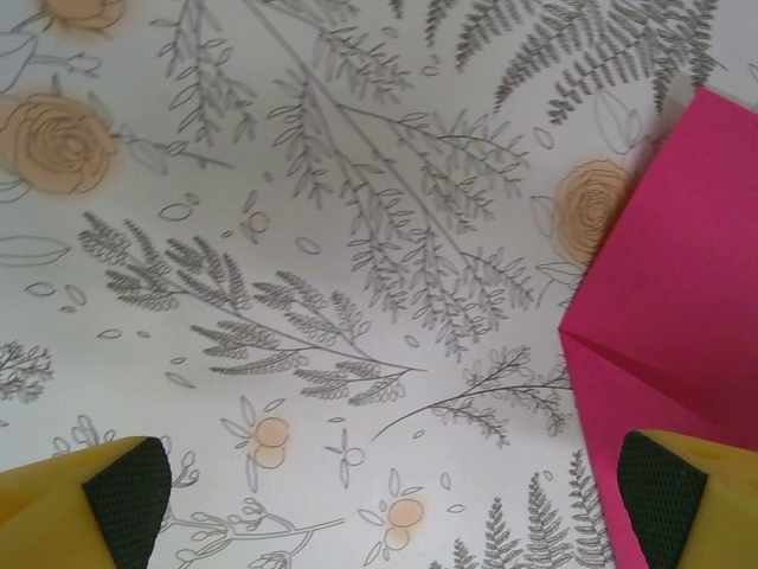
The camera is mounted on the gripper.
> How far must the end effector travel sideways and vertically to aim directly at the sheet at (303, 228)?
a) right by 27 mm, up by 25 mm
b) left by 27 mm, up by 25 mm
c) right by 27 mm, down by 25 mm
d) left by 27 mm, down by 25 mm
b
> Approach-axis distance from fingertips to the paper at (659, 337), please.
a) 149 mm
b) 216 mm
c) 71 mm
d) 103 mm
c
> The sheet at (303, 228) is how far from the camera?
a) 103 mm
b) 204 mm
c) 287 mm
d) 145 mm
d
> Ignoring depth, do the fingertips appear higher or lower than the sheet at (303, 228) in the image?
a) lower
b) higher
a
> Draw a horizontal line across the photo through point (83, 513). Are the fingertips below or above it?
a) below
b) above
b
